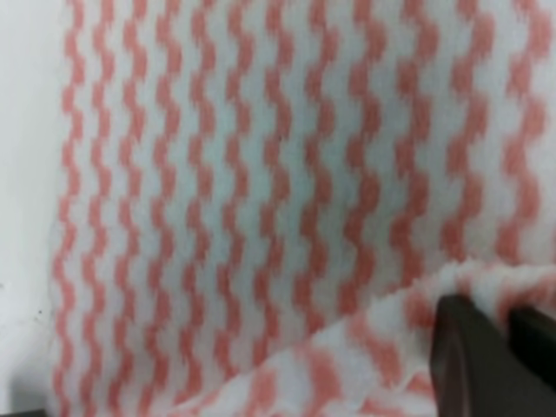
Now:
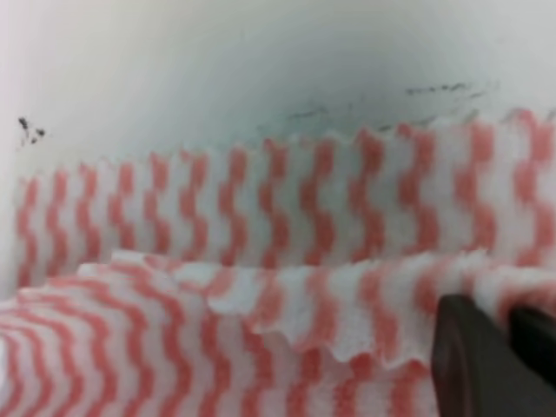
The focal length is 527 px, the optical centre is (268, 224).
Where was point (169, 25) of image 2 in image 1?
out of view
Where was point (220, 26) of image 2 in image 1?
out of view
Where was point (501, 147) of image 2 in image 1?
out of view
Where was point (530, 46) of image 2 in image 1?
out of view
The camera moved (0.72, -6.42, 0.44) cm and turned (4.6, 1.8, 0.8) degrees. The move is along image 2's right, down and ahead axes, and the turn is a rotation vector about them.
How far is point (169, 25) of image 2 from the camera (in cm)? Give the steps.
Match in image 1: out of view, so can't triangulate
Depth by eye ≈ 19.0 cm
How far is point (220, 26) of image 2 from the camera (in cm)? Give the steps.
Match in image 1: out of view, so can't triangulate
Depth by eye ≈ 18.2 cm
